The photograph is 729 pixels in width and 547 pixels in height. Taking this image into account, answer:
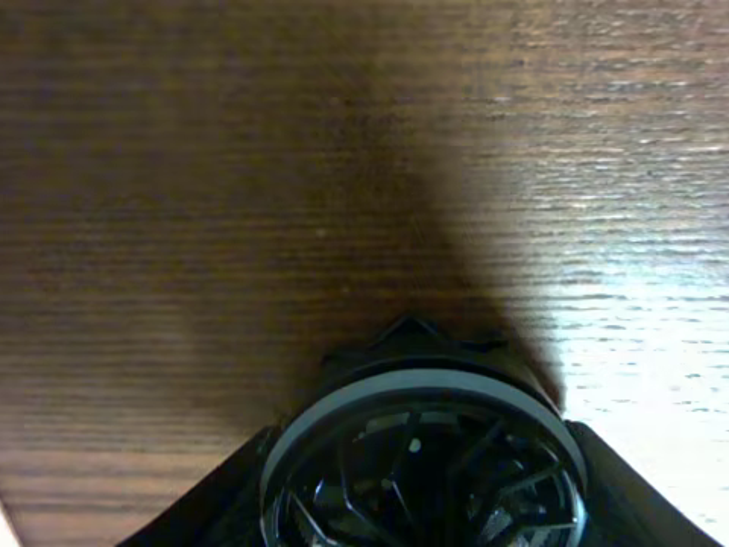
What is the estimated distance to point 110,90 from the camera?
3.17 inches

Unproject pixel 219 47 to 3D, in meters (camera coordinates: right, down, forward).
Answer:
(-0.022, -0.034, 0.077)

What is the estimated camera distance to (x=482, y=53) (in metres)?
0.073

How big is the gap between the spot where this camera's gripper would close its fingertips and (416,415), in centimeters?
2.1

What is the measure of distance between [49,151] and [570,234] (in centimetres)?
8.8

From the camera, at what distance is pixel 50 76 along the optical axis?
0.265 ft

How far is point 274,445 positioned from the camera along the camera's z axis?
8.3 centimetres

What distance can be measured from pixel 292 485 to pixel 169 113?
0.062 meters

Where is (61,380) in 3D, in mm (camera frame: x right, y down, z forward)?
(-60, 21, 103)

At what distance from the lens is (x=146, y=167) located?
0.277 feet

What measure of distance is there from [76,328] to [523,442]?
84 millimetres

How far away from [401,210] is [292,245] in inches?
0.79

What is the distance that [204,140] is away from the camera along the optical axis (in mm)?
82

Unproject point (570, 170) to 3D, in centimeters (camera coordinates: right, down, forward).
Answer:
(3.4, -1.7, 7.8)

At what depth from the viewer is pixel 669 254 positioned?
0.082 metres

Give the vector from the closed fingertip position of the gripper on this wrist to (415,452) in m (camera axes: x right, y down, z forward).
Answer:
(0.000, -0.006, -0.016)

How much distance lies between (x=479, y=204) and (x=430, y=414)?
35 mm

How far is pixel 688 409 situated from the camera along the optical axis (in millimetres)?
93

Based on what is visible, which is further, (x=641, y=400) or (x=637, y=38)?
(x=641, y=400)

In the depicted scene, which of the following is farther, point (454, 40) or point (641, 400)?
point (641, 400)

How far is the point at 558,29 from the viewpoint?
0.233ft

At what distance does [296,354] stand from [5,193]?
5.6cm

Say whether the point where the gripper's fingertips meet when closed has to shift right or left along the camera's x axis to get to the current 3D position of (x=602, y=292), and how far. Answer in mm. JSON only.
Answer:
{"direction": "right", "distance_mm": 35}
